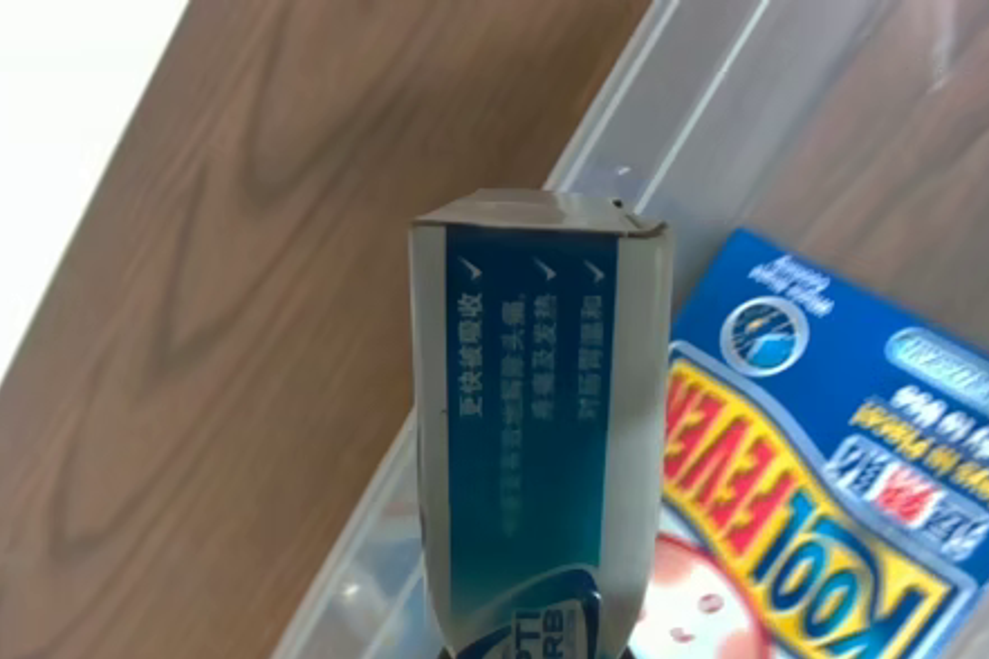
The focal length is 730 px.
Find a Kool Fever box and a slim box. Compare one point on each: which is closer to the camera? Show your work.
Kool Fever box: at (848, 539), depth ≈ 18.2 cm
Slim box: at (523, 449), depth ≈ 6.7 cm
Compare the depths: 6.7 < 18.2
Answer: slim box
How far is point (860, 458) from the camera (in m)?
0.18
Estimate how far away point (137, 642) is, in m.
0.33
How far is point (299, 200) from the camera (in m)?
0.31
